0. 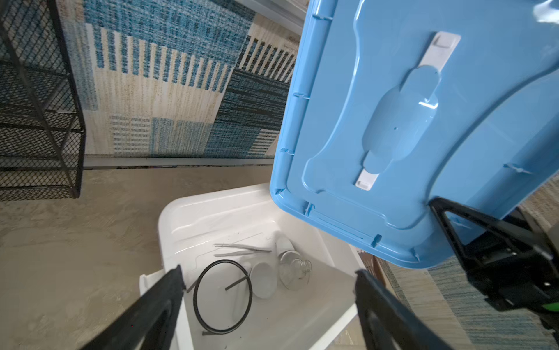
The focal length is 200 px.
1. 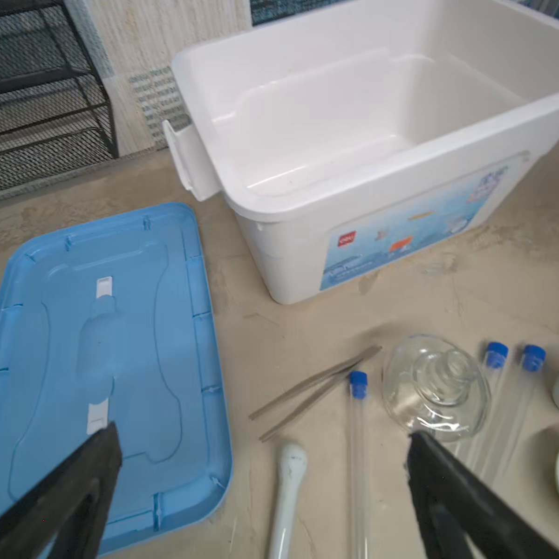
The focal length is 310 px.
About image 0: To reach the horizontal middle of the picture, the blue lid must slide left.
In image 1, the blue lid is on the left.
